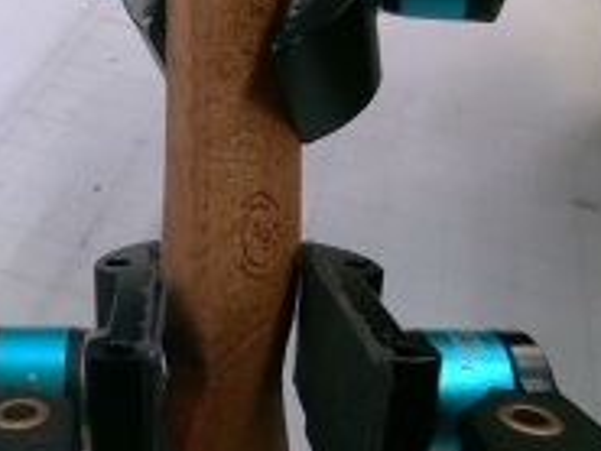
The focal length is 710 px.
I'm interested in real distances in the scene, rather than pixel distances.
### How far off is pixel 488,309 from pixel 43,76? Use a full sentence.
Going straight from pixel 43,76 to pixel 488,309 covers 19.6 cm.

### How far from the camera would you say pixel 550,1 is? Use a full sentence.
Pixel 550,1 is at a depth of 42.5 cm.

### Pixel 576,384 or pixel 391,157, farther from camera? Use a full sentence.
Between pixel 576,384 and pixel 391,157, the object deeper in the scene is pixel 391,157.

### Along the viewing direction, how far away is pixel 43,76? Use a full sentence.
From the viewpoint of this photo, pixel 43,76 is 28.7 cm away.

### I need to know: is pixel 128,82 nearer the camera than pixel 488,309 is? Write 1 for yes and 0 for no.
0

### i need the depth for pixel 95,128
Use a full sentence.
Along the camera's viewing axis, pixel 95,128 is 27.0 cm out.

### Measure pixel 576,384 to pixel 128,82, straight line. Use a full sentence.
The distance of pixel 576,384 from pixel 128,82 is about 20.1 cm.

